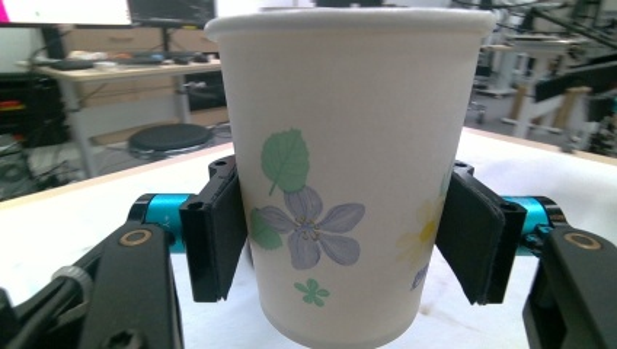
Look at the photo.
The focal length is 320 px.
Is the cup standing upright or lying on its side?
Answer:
Standing upright
How much more distant than the cup seen at (349, 181) is the spot at pixel (546, 185)? [m] Roughly is fine. Answer in JSON.
Answer:
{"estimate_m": 0.34}
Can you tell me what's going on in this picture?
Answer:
A paper cup with a floral print sits between the two black jaws of a gripper above a white table, with desks, a stool and monitors in the room behind.
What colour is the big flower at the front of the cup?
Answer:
The big flower is a greyish purple.
